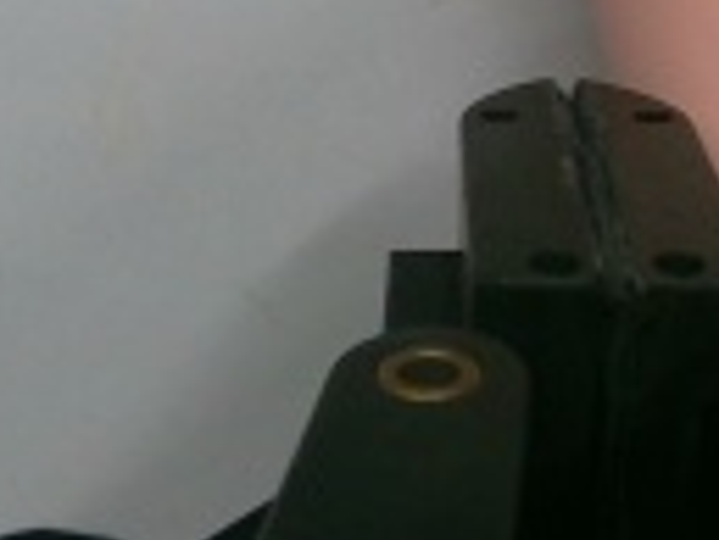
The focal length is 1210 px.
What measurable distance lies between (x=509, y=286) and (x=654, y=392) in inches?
0.48

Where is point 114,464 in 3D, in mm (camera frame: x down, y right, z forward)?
(20, -24, 125)

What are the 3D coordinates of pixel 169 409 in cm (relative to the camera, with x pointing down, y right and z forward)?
(1.4, -1.9, 12.6)

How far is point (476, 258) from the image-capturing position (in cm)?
8.4

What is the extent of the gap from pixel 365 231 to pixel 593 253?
0.151 ft

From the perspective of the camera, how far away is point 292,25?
13.5 cm

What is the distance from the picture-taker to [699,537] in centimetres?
8.2

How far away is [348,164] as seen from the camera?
0.425 feet

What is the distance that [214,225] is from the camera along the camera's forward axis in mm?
131

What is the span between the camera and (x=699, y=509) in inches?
3.22

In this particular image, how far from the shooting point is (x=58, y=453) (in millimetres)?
127

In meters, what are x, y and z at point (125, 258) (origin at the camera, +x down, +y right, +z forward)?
(-0.001, -0.024, 0.132)

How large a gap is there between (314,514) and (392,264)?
0.114 feet

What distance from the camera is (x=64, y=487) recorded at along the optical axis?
0.126 m

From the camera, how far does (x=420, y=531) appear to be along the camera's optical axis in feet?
0.208
